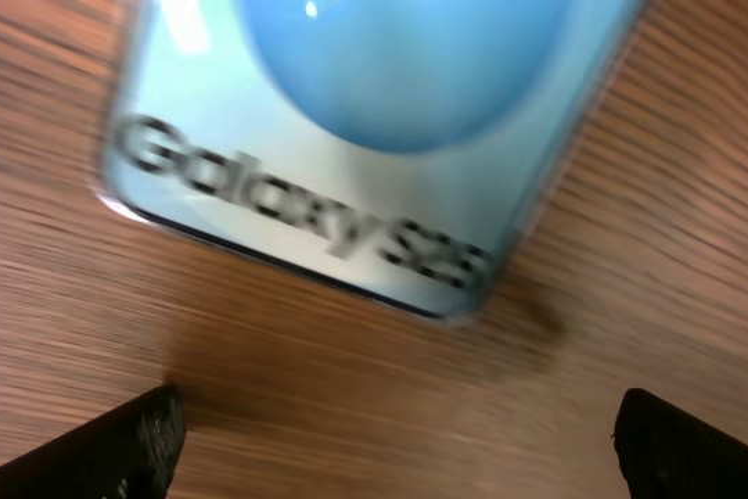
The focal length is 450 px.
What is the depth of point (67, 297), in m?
0.085
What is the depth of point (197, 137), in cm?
7.7
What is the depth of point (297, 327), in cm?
9.4
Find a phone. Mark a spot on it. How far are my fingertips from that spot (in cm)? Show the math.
Where the fingertips would meet: at (401, 409), depth ≈ 9.5 cm
Phone: at (340, 130), depth ≈ 8.0 cm
Ahead = object depth − fingertip depth = 8.0 − 9.5 = -1.5 cm
Right of the fingertips ≈ -1.1 cm
Down from the fingertips ≈ -5.5 cm
Total distance = √(ahead² + right² + down²) = √((-1.5)² + (-1.1)² + (-5.5)²) = 5.8 cm
